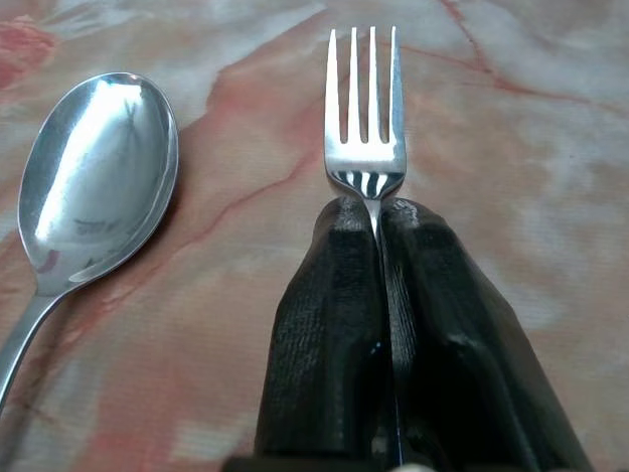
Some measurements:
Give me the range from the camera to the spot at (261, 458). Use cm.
I'd say 6.6 cm.
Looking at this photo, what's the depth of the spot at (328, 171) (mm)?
Somewhere near 119 mm.
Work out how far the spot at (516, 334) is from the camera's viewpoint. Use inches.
Depth: 2.5 in.
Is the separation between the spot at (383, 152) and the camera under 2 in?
no
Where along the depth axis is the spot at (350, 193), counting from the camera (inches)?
4.3 in or so.
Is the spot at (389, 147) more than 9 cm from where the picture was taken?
yes
